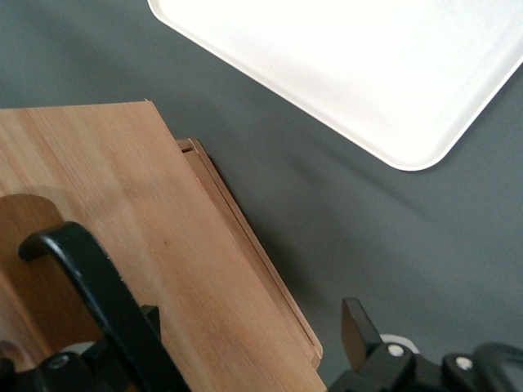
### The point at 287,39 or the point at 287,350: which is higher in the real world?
the point at 287,350

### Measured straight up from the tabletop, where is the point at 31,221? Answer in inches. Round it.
11 in

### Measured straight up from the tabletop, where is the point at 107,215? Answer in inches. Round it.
10 in

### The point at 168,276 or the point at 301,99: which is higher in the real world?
the point at 168,276

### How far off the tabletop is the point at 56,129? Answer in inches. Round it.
10 in

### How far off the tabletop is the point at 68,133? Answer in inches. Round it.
10 in

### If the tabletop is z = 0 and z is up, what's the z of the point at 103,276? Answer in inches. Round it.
11 in

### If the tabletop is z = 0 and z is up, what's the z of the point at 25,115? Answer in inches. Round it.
10 in

